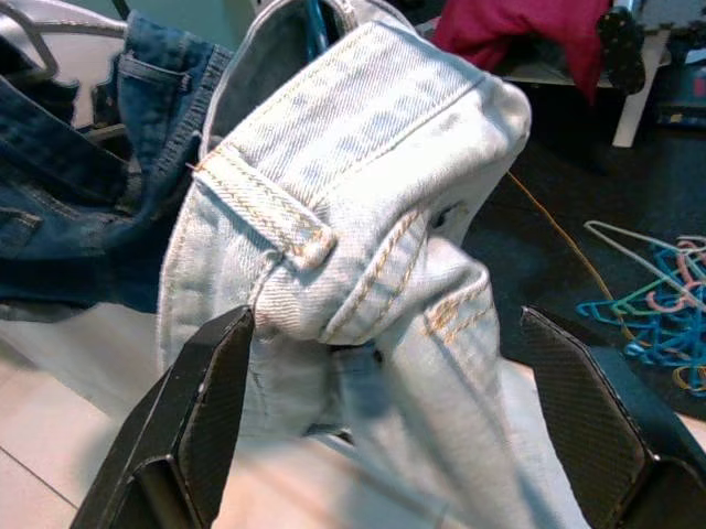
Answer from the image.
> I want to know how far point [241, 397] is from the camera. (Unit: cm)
9.9 centimeters
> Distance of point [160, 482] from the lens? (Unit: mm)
66 millimeters
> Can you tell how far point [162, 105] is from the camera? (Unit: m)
0.321 meters
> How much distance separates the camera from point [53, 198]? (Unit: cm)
33.3 centimeters
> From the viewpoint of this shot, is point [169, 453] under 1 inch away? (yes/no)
No
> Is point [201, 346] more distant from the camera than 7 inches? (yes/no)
No
